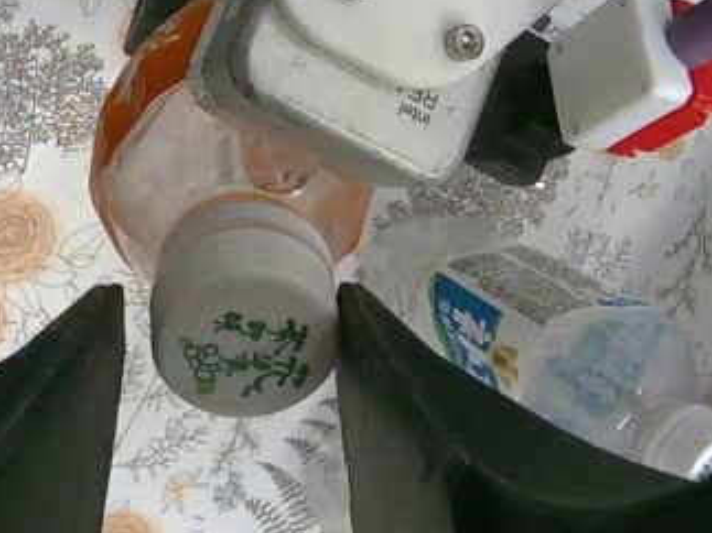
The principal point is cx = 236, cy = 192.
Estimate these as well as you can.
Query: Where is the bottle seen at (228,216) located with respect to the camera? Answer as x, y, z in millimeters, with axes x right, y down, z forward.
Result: (-1, 4, 142)
